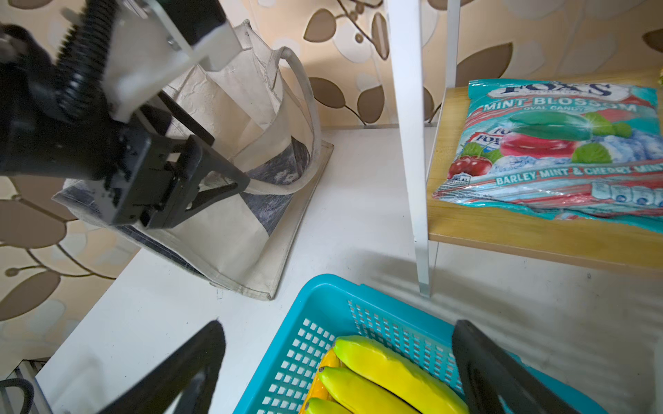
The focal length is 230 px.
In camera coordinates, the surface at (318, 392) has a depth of 24.5 centimeters.
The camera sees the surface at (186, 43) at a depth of 13.9 centimeters.
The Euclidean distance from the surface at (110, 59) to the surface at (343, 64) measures 45.8 centimeters.
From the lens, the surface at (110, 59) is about 13.0 centimeters away.
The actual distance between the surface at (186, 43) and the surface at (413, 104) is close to 13.8 centimeters.
